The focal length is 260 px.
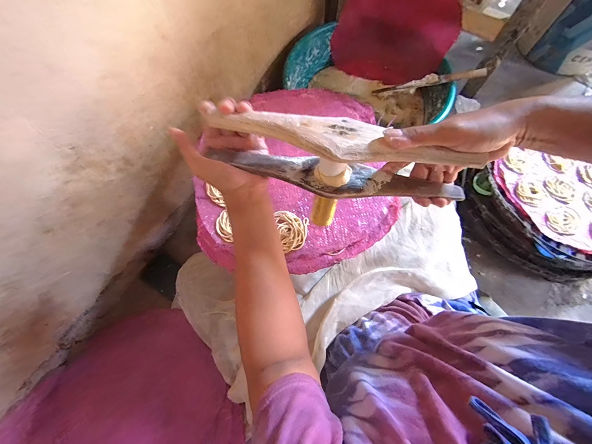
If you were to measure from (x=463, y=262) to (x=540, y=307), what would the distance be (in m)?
0.28

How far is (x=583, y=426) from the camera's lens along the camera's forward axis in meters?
0.18

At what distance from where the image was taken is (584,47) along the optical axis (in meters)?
0.84

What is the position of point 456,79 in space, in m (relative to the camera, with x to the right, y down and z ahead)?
(0.422, -0.375, 0.690)

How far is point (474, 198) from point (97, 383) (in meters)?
0.98

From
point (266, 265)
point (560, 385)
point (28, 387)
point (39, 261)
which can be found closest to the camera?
point (560, 385)

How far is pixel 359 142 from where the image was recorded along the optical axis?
269 mm

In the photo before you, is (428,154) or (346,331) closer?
(428,154)

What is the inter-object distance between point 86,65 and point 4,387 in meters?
0.64

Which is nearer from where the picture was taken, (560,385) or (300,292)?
(560,385)

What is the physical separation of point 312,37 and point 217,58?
354 millimetres

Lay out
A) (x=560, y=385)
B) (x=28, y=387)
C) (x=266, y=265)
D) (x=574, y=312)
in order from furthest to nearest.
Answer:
(x=574, y=312) > (x=28, y=387) > (x=266, y=265) > (x=560, y=385)

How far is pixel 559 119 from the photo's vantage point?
0.24 m

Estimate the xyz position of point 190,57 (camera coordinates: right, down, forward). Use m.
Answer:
(-0.204, -0.319, 0.508)

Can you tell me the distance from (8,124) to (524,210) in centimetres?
90.9

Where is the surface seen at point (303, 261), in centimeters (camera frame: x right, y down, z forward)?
(1.3, 6.3, 42.0)

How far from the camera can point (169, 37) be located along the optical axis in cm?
45.1

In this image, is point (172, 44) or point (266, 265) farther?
point (172, 44)

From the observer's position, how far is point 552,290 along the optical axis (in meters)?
0.67

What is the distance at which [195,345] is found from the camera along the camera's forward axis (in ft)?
2.00

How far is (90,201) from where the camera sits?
465 millimetres

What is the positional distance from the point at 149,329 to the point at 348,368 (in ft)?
1.56

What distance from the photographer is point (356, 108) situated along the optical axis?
525 mm
